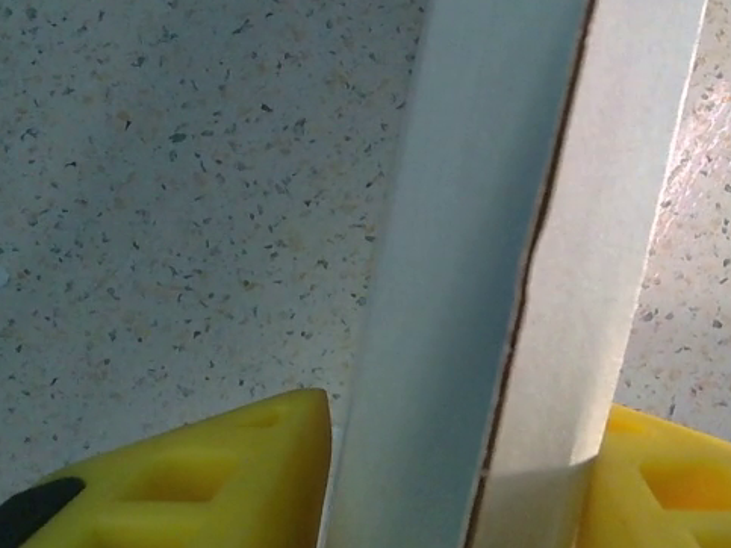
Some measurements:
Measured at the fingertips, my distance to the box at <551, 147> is 5.3 cm.
